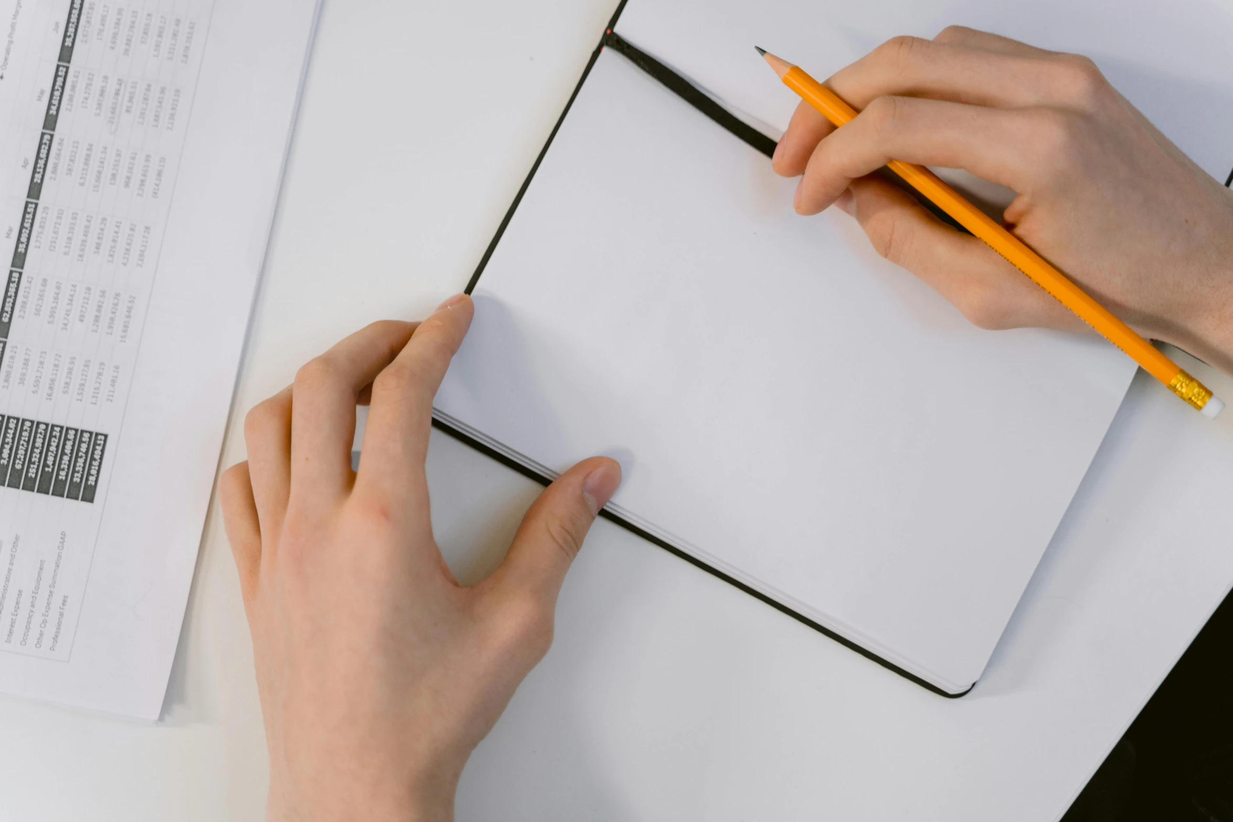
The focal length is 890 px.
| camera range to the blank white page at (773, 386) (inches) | 11.7 |
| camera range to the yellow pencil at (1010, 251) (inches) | 10.7 |
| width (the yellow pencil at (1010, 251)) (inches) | 0.3 |
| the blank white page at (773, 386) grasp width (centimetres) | 12.0 |
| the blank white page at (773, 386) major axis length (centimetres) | 21.0 |
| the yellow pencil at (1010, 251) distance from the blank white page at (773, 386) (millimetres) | 84 |
